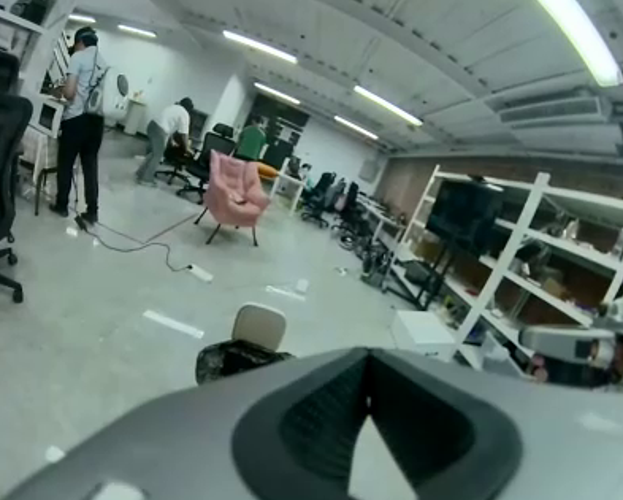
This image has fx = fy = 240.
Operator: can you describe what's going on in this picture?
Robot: it's a wide, tilted view of a workshop-like office with a pale shiny floor, a pink armchair, office chairs and white shelving on the right. a person with a backpack stands on the left while another bends over near a chair. a dark gripper-like part fills the bottom of the view.
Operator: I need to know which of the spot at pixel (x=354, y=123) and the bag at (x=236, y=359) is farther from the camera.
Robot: the spot at pixel (x=354, y=123)
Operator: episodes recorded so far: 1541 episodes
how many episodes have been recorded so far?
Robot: 1541 episodes
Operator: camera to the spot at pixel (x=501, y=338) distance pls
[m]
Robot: approximately 1.64m
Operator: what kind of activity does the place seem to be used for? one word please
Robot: work
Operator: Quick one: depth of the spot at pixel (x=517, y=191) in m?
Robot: approximately 1.83m
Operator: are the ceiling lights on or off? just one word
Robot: on
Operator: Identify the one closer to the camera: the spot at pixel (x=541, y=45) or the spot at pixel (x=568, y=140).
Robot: the spot at pixel (x=541, y=45)
